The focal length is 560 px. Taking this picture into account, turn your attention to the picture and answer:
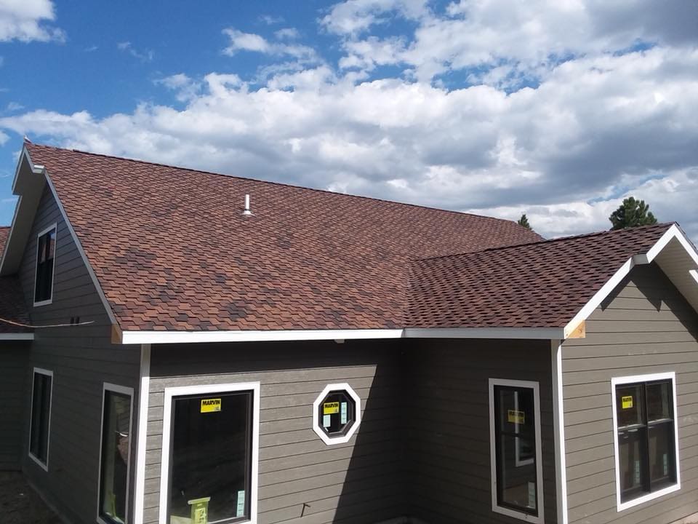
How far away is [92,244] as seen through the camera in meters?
7.03

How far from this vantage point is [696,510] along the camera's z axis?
8.23 meters

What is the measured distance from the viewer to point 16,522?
7.97 metres

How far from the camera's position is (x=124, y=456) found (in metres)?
6.45

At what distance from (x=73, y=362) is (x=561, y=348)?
22.7 ft

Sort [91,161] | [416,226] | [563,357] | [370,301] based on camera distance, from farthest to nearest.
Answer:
[416,226], [91,161], [370,301], [563,357]

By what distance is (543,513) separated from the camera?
630cm

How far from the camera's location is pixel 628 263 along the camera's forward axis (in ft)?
22.5

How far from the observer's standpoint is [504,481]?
22.5 feet

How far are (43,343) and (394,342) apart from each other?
641cm

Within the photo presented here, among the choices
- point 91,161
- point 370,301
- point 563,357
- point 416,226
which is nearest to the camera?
point 563,357

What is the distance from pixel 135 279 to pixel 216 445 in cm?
216

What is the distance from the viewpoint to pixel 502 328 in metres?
6.55

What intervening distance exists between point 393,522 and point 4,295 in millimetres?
9161

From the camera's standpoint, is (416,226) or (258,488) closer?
(258,488)

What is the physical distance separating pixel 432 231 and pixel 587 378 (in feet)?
24.3

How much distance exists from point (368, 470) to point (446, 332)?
2225 millimetres

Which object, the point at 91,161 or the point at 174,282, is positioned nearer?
the point at 174,282

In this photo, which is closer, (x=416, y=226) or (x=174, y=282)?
(x=174, y=282)

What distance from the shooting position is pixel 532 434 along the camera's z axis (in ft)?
21.8

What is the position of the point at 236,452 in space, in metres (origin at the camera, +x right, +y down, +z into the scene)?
(-1.34, 2.27, 6.64)

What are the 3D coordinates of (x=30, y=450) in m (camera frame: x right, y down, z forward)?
(-5.90, 3.49, 10.27)

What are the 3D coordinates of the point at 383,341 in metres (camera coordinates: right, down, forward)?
(0.51, 1.16, 8.12)
